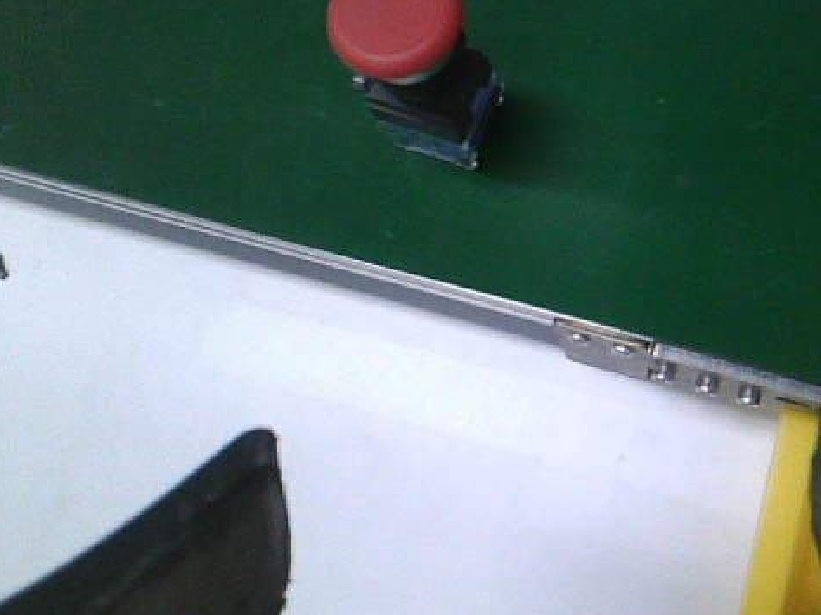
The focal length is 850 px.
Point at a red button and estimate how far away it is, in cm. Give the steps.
Pixel: (397, 7)
Endpoints: (328, 16), (461, 16)
Span in pixels = 461 - 328 = 133 px
Physical span ~ 3.6 cm
Depth = focal length * physical span / span in pixels = 850 * 3.6 / 133 = 23.0 cm
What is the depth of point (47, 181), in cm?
31.5
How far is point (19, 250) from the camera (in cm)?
38.7
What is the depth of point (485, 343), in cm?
35.4
